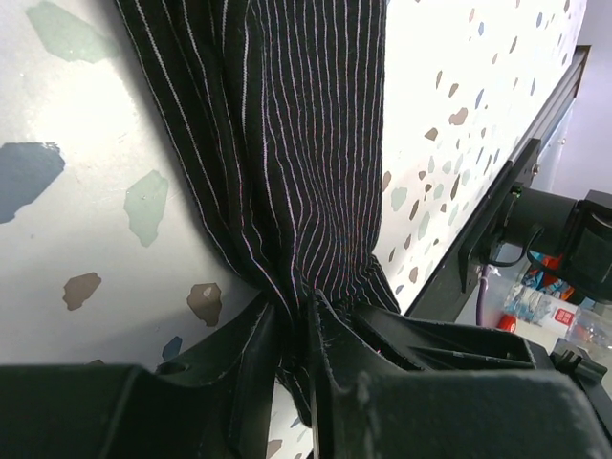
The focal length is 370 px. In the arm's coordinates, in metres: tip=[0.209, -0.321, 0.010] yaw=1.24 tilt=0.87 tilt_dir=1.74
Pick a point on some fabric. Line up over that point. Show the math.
Fabric: pixel (266, 86)
Where the gripper would land: (277, 285)
Error right in the picture ~ -0.009 m
Error up in the picture ~ 0.077 m
Picture right, in the arm's axes = (cos(yaw), sin(yaw)) = (cos(1.24), sin(1.24)) = (0.325, 0.946)
Picture up, in the arm's axes = (-sin(yaw), cos(yaw)) = (-0.946, 0.325)
Move = error right * picture right + error up * picture up = -0.009 * (0.325, 0.946) + 0.077 * (-0.946, 0.325) = (-0.076, 0.017) m
New position = tip + move = (0.209, -0.321) + (-0.076, 0.017) = (0.133, -0.304) m
Length of the move = sqrt((-0.076)**2 + 0.017**2) = 0.078 m
Lined up already (within 0.02 m)? 0.078 >= 0.02, so no
